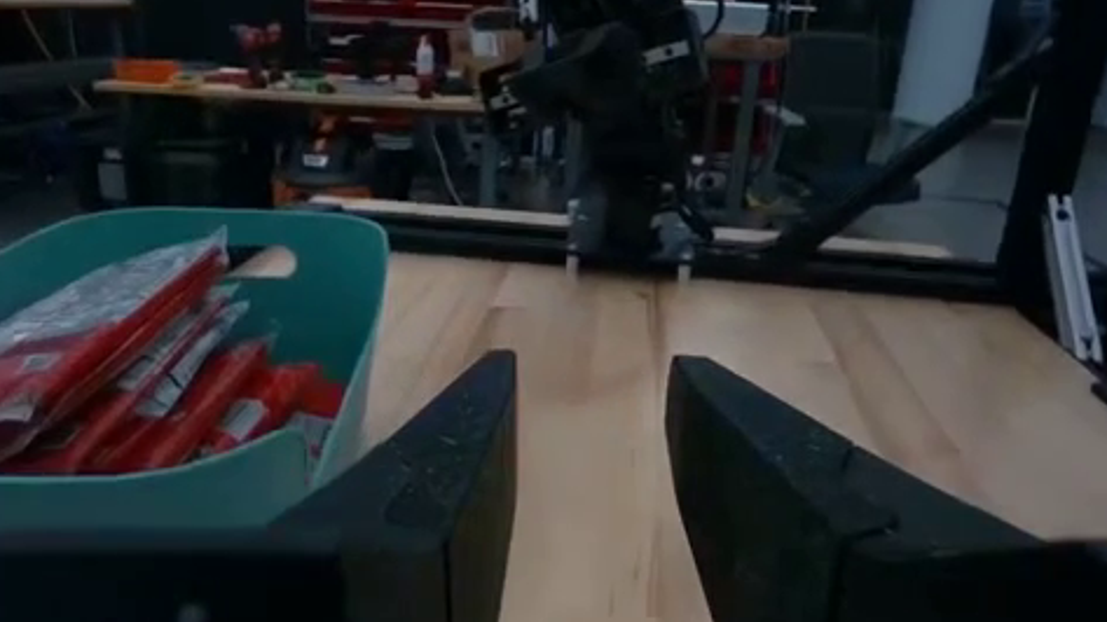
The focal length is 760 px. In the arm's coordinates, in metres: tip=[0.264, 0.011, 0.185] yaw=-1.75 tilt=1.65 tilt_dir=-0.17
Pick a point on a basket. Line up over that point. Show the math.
Basket: pixel (230, 489)
Spot straight below the gripper: below the image
Error right in the image ≈ -0.095 m
Error up in the image ≈ 0.097 m
Image right, in the arm's axes = (cos(yaw), sin(yaw)) = (cos(-1.75), sin(-1.75)) = (-0.178, -0.984)
Image up, in the arm's axes = (-sin(yaw), cos(yaw)) = (0.984, -0.178)
Move = error right * image right + error up * image up = -0.095 * (-0.178, -0.984) + 0.097 * (0.984, -0.178) = (0.112, 0.076) m
Target = tip + move = (0.264, 0.011) + (0.112, 0.076) = (0.376, 0.087) m
Length of the move = sqrt(0.112^2 + 0.076^2) = 0.135 m
Lined up before moving (within 0.02 m)? 0.135 >= 0.02, so no
